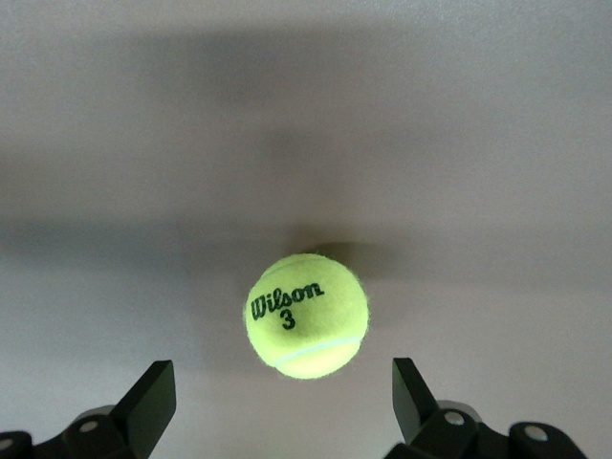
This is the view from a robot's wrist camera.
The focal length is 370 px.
Query: Is the distance from the camera to the surface at <337, 215> smaller than the distance from the camera to the brown bench at <478, 143>? True or false?
Result: False
Query: Is the distance from the camera to the surface at <523, 57> smaller than the distance from the camera to the surface at <432, 374>? True or false?
Result: True
Query: Is the distance from the camera to the surface at <185, 288> smaller than the distance from the camera to the surface at <87, 110>? True or false?
Result: False
Query: Is the distance from the camera to the surface at <35, 281> smaller than the distance from the camera to the surface at <411, 46>? True or false?
Result: False
Query: How far apart, point to point, are the brown bench at <478, 143> and the surface at <432, 374>? Round it.
Result: 17 centimeters
